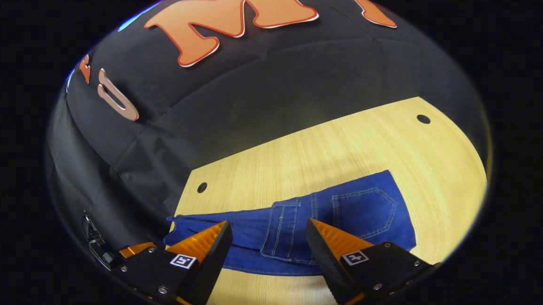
Report the depth value at the wooden table located at <338, 141>.
[a] 117.9 centimetres
[b] 69.7 centimetres
[c] 41.2 centimetres
[c] 41.2 centimetres
I need to know which is nearer the camera, the jeans located at <291, 231> or pixel <256, 214>.
[a] the jeans located at <291, 231>
[b] pixel <256, 214>
[a] the jeans located at <291, 231>
How far off is pixel <257, 79> from whoever took this picture?
[a] 63.2 centimetres
[b] 33.4 centimetres
[c] 119.7 centimetres
[b] 33.4 centimetres
How far away from the viewer does pixel <249, 272> sit?
[a] 11.5 centimetres
[b] 18.9 centimetres
[b] 18.9 centimetres
